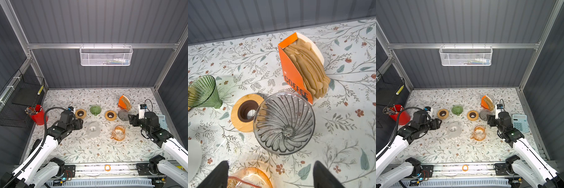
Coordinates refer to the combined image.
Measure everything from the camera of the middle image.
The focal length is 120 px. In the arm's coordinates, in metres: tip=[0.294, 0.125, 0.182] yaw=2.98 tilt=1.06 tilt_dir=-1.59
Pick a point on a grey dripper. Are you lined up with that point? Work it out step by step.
Grey dripper: at (284, 123)
Where the gripper would land if lowered vertically: (291, 175)
Gap right in the picture: about -0.003 m
Gap up in the picture: about 0.095 m
Picture right, in the arm's axes = (cos(yaw), sin(yaw)) = (cos(2.98), sin(2.98)) = (-0.987, 0.161)
Picture up, in the arm's axes = (-sin(yaw), cos(yaw)) = (-0.161, -0.987)
Move = gap right * picture right + gap up * picture up = -0.003 * (-0.987, 0.161) + 0.095 * (-0.161, -0.987) = (-0.012, -0.094) m
New position = tip + move = (0.294, 0.125) + (-0.012, -0.094) = (0.282, 0.031) m
Length of the move = sqrt((-0.012)^2 + (-0.094)^2) = 0.095 m
Lined up (within 0.02 m)? 0.095 >= 0.02, so no
